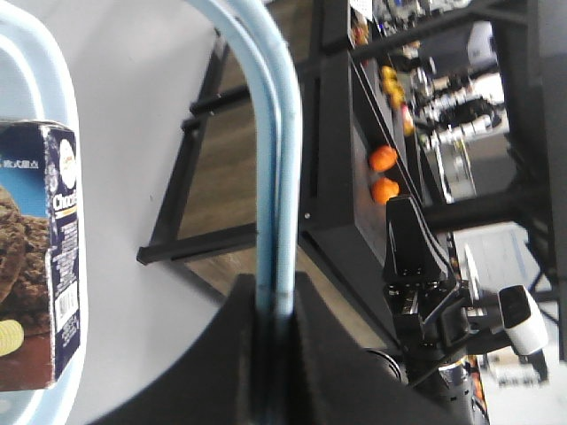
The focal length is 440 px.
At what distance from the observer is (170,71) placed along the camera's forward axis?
70.65 inches

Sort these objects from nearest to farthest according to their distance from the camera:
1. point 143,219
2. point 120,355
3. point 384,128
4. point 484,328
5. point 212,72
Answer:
point 484,328
point 120,355
point 143,219
point 384,128
point 212,72

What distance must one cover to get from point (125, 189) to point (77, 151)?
1253 millimetres

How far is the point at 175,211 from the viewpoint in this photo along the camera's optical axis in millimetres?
1547

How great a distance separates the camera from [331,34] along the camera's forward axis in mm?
1619

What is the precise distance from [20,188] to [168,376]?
0.16 metres

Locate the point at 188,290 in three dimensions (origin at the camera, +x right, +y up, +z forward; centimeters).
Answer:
(-31.1, -35.9, 161.2)

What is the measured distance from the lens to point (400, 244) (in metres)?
0.40

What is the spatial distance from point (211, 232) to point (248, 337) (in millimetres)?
1293

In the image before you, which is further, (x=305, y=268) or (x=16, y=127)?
(x=305, y=268)

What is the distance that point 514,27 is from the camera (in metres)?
1.32

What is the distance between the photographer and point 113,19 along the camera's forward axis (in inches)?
61.71

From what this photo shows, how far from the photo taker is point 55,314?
0.20 m

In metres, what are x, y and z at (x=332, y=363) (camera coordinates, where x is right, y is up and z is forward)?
(0.010, -0.029, 0.075)

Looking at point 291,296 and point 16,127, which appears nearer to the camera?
point 291,296

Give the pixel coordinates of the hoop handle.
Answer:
(276,177)

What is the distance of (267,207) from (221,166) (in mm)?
1454

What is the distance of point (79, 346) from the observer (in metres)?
0.23
